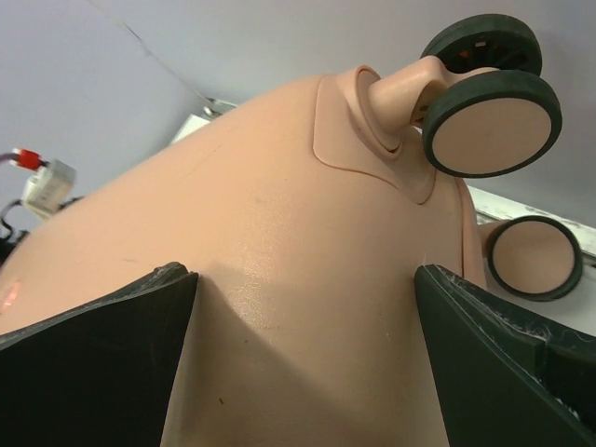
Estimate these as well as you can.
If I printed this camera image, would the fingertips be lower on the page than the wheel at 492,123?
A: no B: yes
B
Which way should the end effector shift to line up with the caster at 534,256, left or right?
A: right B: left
A
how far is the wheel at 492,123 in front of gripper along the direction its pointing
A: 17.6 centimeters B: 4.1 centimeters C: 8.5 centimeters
B
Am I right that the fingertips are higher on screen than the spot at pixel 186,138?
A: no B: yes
A
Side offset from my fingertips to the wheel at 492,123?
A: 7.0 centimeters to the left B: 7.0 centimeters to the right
B
